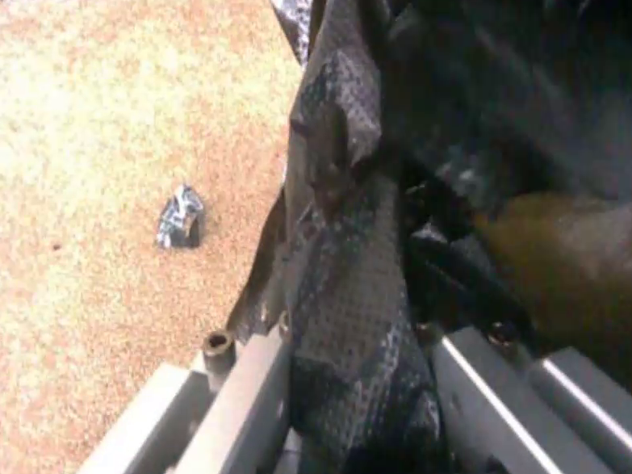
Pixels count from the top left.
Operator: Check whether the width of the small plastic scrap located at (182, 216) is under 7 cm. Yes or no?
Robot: yes
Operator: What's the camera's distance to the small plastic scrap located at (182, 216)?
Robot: about 33.4 cm
